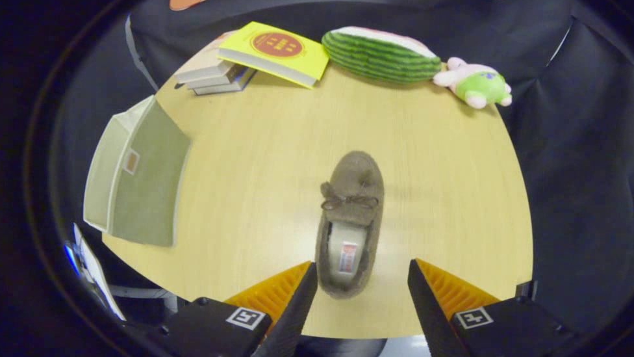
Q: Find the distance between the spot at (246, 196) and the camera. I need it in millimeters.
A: about 356mm
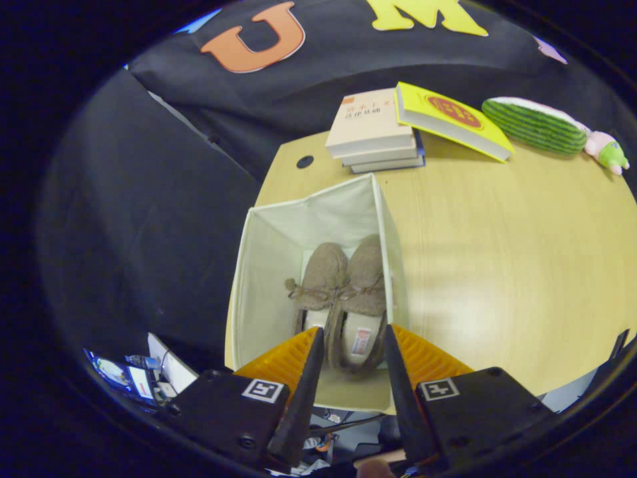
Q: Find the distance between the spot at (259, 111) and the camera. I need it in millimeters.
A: about 632mm
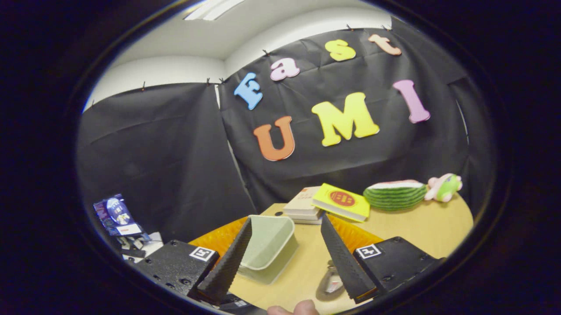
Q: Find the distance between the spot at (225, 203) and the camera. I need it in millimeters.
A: about 1095mm
